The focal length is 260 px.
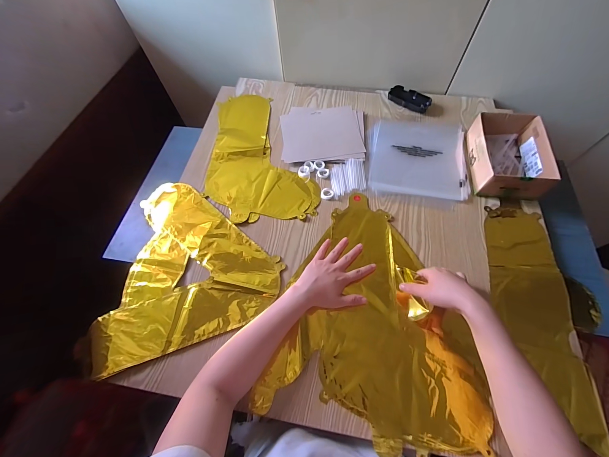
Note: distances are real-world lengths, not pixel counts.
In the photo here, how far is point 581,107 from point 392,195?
0.687m

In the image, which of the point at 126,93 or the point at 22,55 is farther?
the point at 126,93

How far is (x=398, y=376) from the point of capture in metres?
0.431

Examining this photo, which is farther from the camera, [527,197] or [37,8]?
[37,8]

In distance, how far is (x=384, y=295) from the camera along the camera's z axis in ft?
1.598

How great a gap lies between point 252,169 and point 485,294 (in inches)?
21.70

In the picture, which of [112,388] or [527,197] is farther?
[112,388]

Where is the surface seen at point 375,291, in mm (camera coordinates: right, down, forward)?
(133, 118, 492)

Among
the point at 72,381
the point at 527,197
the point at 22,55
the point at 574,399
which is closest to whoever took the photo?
the point at 574,399

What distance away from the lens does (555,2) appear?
65.4cm

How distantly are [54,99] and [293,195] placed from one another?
0.795 m

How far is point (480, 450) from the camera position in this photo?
38.4cm

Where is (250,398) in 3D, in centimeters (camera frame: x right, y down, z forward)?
(-8.6, 27.3, 42.3)

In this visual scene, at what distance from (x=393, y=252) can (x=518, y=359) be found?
24.2 cm

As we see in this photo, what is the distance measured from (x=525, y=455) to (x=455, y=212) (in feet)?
1.302

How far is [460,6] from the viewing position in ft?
1.922

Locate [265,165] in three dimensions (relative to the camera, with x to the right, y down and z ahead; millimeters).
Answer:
(-95, -154, 647)

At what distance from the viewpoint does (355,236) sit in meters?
0.548

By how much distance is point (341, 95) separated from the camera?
29.71 inches

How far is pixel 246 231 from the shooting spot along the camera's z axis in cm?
56.3

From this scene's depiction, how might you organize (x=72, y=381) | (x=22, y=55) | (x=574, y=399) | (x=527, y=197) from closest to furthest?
(x=574, y=399) → (x=527, y=197) → (x=22, y=55) → (x=72, y=381)

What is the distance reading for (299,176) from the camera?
62.3 cm

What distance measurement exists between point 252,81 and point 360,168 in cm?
44.6
